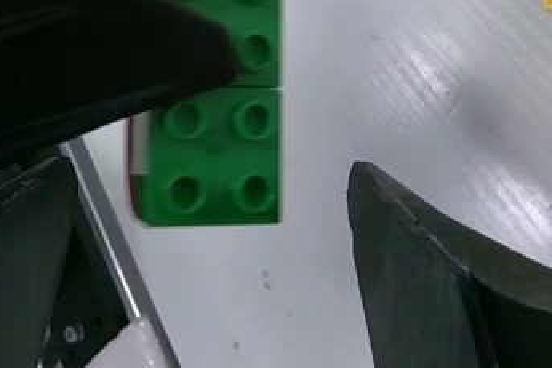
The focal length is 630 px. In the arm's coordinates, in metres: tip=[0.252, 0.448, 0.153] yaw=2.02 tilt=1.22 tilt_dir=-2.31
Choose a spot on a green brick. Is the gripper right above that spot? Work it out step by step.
Green brick: pixel (213, 143)
Going straight down, the gripper lands at: (208, 174)
Offset right in the image ~ 0.010 m
Offset up in the image ~ 0.005 m
Image right, in the arm's axes = (cos(yaw), sin(yaw)) = (cos(2.02), sin(2.02)) = (-0.434, 0.901)
Image up, in the arm's axes = (-sin(yaw), cos(yaw)) = (-0.901, -0.434)
Move = offset right * image right + offset up * image up = 0.010 * (-0.434, 0.901) + 0.005 * (-0.901, -0.434) = (-0.009, 0.007) m
Goal = tip + move = (0.252, 0.448) + (-0.009, 0.007) = (0.243, 0.455) m
Length of the move = sqrt((-0.009)**2 + 0.007**2) = 0.011 m
Lined up (within 0.02 m)? 0.011 < 0.02, so yes
